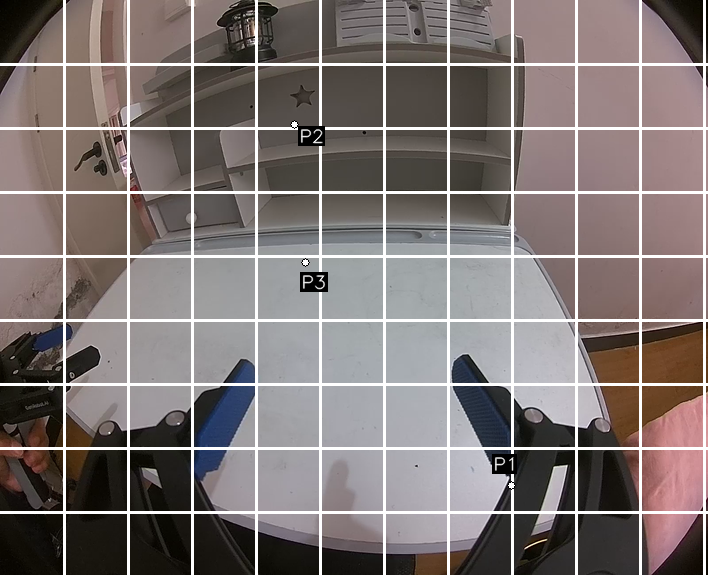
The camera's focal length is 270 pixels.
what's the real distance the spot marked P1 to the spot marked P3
36.5 centimetres
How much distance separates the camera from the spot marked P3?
38.1 centimetres
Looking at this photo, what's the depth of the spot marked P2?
47.2 centimetres
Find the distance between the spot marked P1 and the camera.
4.3 centimetres
